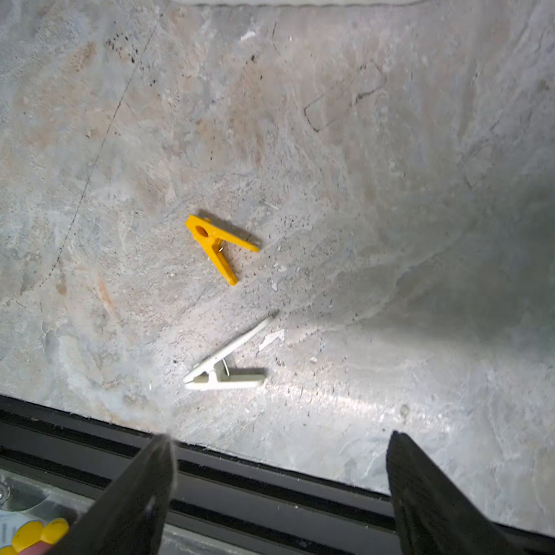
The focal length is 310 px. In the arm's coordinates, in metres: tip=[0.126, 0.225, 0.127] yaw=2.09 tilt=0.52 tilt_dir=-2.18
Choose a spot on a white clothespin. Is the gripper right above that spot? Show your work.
White clothespin: at (206, 376)
Spot straight below the gripper: (317, 353)
Error right in the picture ≈ -0.080 m
Error up in the picture ≈ -0.020 m
Picture right, in the arm's axes = (cos(yaw), sin(yaw)) = (cos(2.09), sin(2.09)) = (-0.496, 0.868)
Picture up, in the arm's axes = (-sin(yaw), cos(yaw)) = (-0.868, -0.496)
Move = error right * picture right + error up * picture up = -0.080 * (-0.496, 0.868) + (-0.020) * (-0.868, -0.496) = (0.057, -0.060) m
Target = tip + move = (0.126, 0.225) + (0.057, -0.060) = (0.183, 0.165) m
Length of the move = sqrt(0.057^2 + (-0.060)^2) = 0.083 m
Lined up (within 0.02 m)? 0.083 >= 0.02, so no
